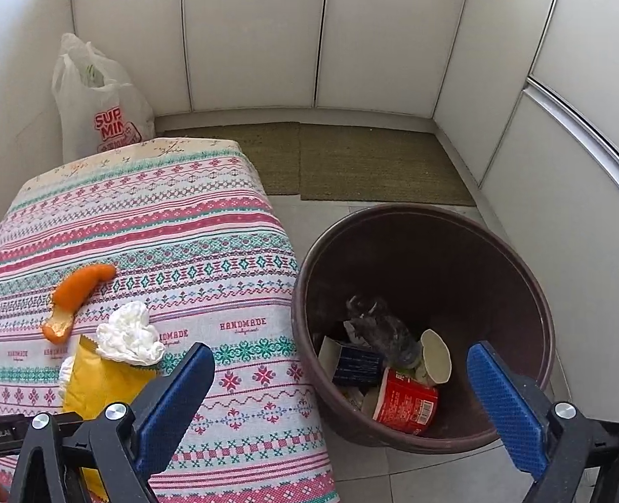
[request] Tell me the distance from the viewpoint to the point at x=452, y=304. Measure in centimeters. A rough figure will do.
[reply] 40 cm or so.
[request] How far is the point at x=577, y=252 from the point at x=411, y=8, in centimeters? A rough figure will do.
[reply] ~78 cm
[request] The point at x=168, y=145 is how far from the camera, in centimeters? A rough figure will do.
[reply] The depth is 46 cm.
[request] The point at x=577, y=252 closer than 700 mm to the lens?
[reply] yes
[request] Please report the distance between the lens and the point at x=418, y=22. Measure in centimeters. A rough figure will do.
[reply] It's 70 cm away.
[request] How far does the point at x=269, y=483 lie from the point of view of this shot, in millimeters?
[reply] Somewhere near 185 mm.
